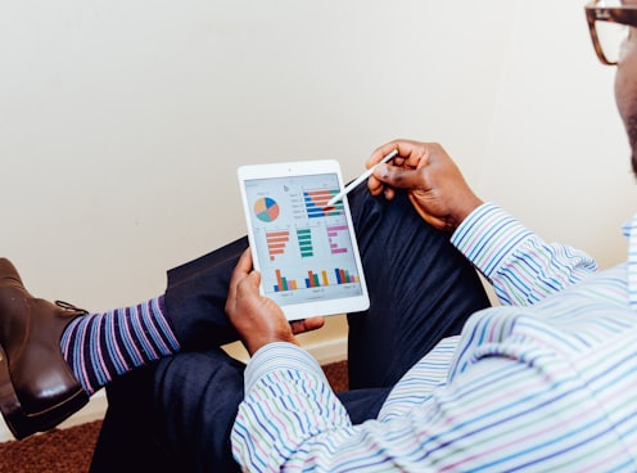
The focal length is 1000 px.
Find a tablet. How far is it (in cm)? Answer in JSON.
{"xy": [303, 238], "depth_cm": 128.7}
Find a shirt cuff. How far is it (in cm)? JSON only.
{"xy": [280, 363], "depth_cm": 106.9}
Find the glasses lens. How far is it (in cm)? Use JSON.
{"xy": [610, 39], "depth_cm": 106.7}
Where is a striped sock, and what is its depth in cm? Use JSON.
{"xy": [117, 342], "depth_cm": 120.4}
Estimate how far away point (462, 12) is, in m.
1.54
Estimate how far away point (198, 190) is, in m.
1.48
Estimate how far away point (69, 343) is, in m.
1.22
